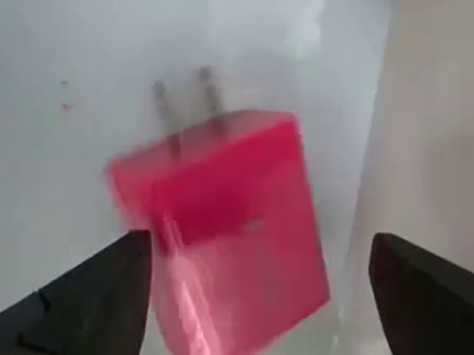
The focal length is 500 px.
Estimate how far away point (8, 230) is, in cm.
14.7
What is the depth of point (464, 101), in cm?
11.3
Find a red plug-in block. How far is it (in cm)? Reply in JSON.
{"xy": [224, 241], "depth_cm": 11.8}
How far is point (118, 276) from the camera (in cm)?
8.1
